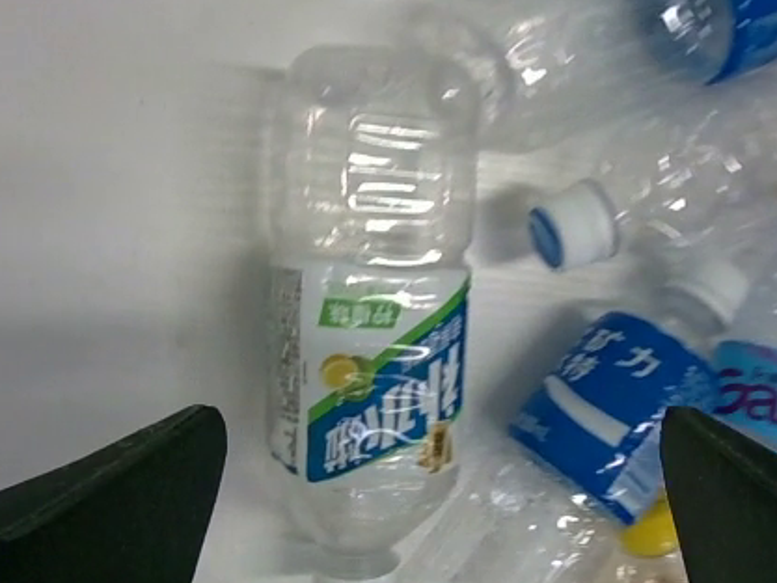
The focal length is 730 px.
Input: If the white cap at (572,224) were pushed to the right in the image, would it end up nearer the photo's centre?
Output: No
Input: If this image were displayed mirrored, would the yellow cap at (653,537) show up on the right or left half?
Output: Left
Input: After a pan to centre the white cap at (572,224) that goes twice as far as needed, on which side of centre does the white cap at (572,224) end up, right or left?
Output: Left
